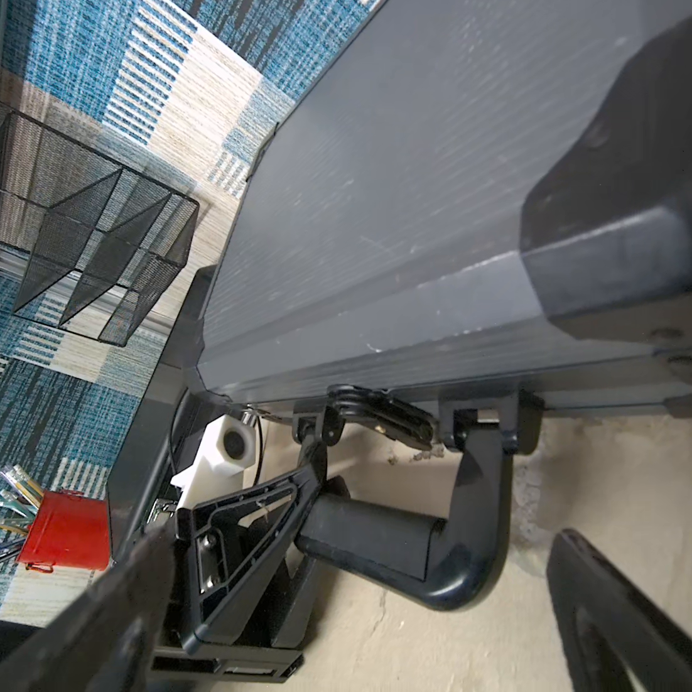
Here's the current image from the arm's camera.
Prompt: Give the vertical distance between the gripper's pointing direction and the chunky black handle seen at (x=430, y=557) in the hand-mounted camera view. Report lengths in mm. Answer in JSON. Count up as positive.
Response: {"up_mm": -43}

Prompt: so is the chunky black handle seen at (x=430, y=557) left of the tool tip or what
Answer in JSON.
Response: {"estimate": false}

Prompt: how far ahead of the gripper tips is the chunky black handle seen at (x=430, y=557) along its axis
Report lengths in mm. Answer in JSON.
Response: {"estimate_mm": 30}

